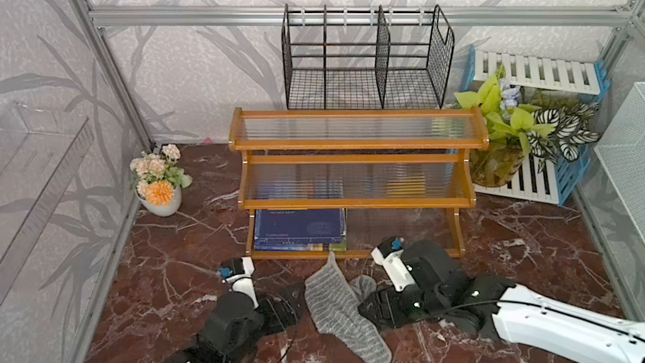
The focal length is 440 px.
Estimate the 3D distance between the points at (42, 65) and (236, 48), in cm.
39.7
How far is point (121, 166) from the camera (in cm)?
113.8
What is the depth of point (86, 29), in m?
0.96
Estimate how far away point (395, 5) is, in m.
0.96
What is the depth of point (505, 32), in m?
1.03
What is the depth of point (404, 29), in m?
1.02
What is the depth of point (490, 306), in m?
0.58
